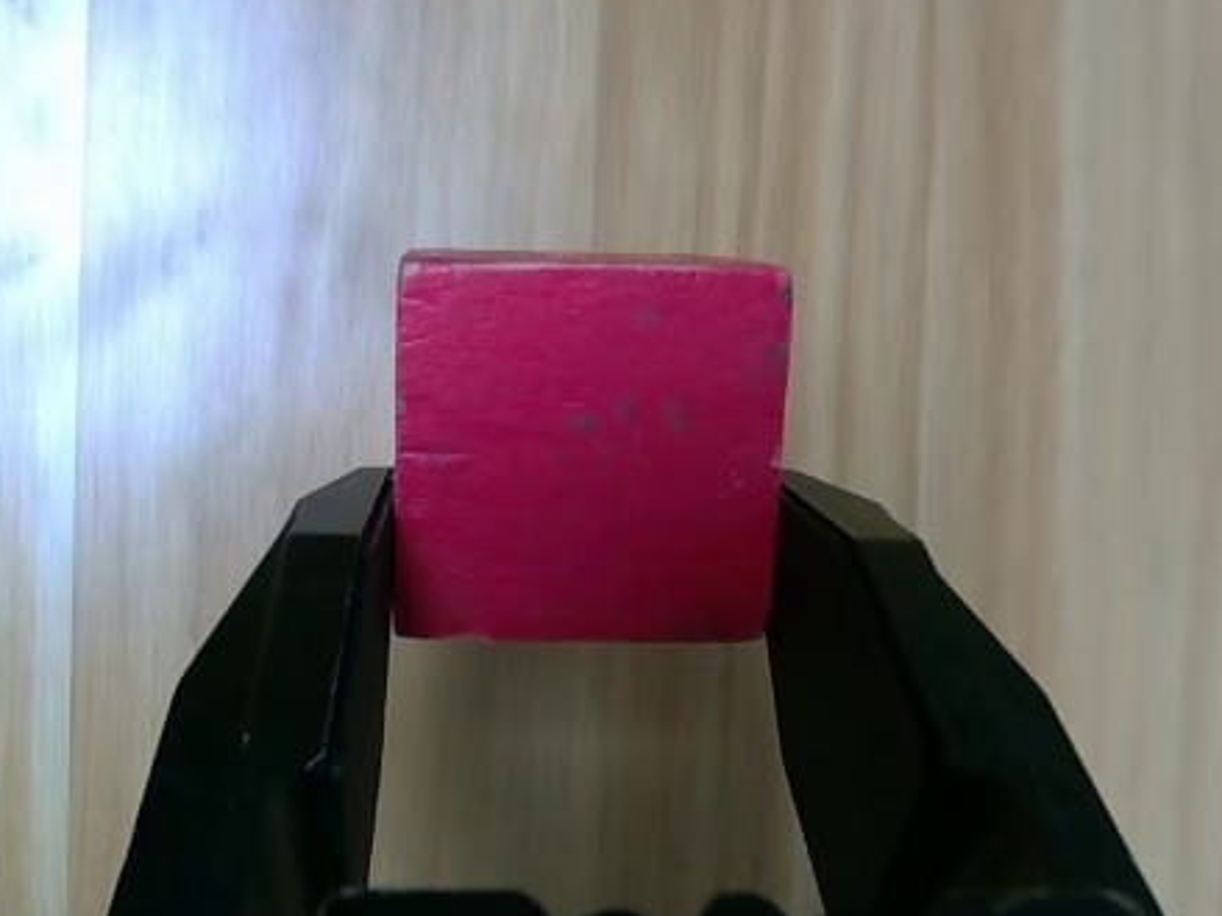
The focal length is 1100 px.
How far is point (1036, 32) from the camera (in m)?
0.177
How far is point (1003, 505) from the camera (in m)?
0.180
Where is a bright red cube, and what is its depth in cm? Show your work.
Position in the image: (591, 444)
Edges: (583, 643), (596, 259)
Apparent span = sqrt((596 - 583)^2 + (643 - 259)^2) = 384 px
Actual span ≈ 4.1 cm
Depth = focal length * actual span / apparent span = 1100 * 4.1 / 384 = 11.7 cm
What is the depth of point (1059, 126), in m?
0.178
